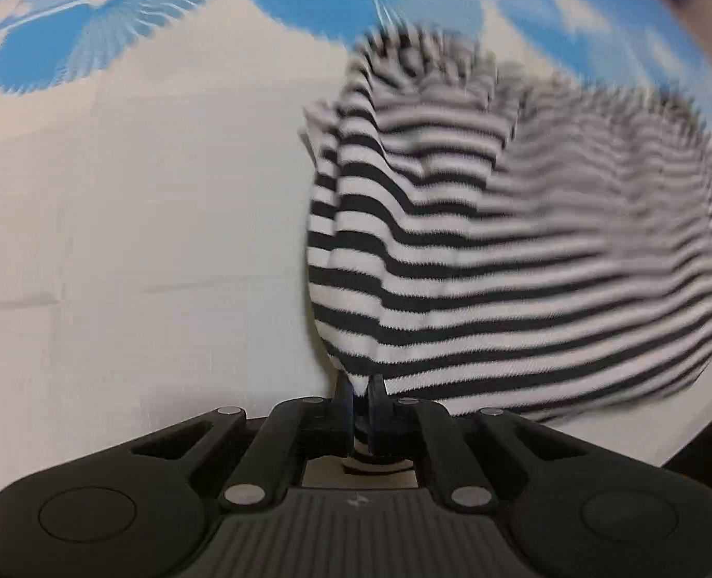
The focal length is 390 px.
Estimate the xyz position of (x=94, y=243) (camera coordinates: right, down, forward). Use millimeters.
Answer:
(-146, -25, 179)

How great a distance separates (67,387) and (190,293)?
0.086 m

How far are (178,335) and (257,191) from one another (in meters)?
0.091

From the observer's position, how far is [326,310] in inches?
6.54

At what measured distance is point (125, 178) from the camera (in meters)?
0.194

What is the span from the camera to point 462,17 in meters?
0.324

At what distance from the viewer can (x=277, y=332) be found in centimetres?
18.7

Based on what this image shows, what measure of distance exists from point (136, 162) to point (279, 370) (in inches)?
5.99

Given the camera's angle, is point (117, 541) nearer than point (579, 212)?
Yes

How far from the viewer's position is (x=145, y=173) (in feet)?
0.649

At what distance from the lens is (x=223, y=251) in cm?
19.4

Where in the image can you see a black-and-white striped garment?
(475, 280)

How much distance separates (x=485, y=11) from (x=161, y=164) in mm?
390

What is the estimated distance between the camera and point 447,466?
0.067m

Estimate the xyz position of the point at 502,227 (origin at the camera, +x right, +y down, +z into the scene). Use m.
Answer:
(0.082, -0.034, 0.204)

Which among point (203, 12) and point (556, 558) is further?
point (203, 12)

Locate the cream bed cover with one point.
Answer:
(112,228)

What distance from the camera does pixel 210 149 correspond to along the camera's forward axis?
0.693 feet

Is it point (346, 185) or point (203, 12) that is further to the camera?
point (203, 12)
